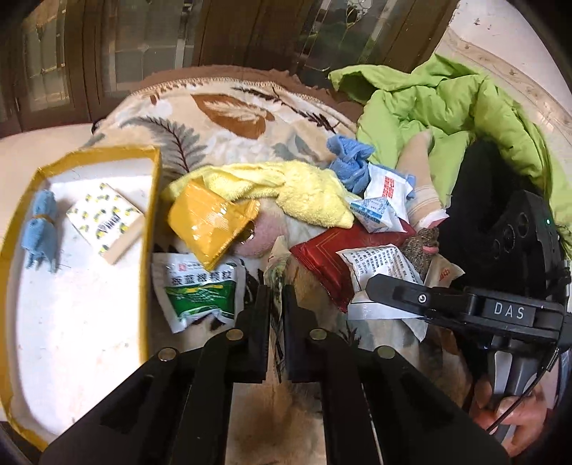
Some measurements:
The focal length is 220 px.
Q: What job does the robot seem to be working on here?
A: Sorting mixed items into a container
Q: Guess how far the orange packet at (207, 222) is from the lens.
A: 16.6 cm
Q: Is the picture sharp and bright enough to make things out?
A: Yes, fairly clear and well lit
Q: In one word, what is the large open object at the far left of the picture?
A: Box
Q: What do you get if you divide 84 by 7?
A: Dividing 84 by 7 gives 12.
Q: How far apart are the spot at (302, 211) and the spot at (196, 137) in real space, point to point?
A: 17.5 cm
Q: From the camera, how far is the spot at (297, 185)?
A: 20.9 cm
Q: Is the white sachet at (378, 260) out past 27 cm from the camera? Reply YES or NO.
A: NO
